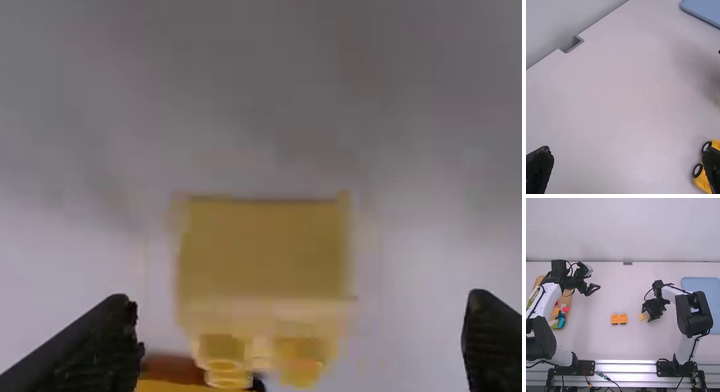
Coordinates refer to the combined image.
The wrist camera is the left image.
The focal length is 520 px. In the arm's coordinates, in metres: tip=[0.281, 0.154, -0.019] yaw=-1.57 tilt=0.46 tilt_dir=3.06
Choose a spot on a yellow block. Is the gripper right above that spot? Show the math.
Yellow block: at (261, 253)
Going straight down, the gripper lands at: (300, 319)
Offset right in the image ≈ -0.008 m
Offset up in the image ≈ 0.008 m
Image right, in the arm's axes = (cos(yaw), sin(yaw)) = (cos(-1.57), sin(-1.57)) = (0.001, -1.000)
Image up, in the arm's axes = (-sin(yaw), cos(yaw)) = (1.000, 0.001)
Move = offset right × image right + offset up × image up = -0.008 × (0.001, -1.000) + 0.008 × (1.000, 0.001) = (0.008, 0.008) m
Goal = tip + move = (0.281, 0.154) + (0.008, 0.008) = (0.289, 0.162) m
Distance to move = √(0.008² + 0.008²) = 0.011 m
Lined up (within 0.02 m)? 0.011 < 0.02, so yes
